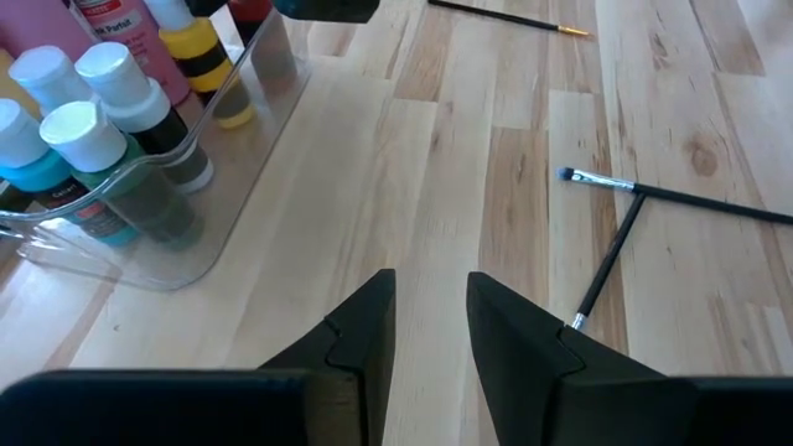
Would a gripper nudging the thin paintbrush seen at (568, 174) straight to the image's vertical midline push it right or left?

left

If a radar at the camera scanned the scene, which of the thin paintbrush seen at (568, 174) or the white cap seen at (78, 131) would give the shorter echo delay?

the white cap

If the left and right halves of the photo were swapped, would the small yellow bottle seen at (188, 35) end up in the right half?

yes

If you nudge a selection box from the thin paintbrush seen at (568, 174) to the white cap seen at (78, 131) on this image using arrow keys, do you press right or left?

left

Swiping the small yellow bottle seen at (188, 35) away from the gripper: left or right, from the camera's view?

left

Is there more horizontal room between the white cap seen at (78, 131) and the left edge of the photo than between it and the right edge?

no

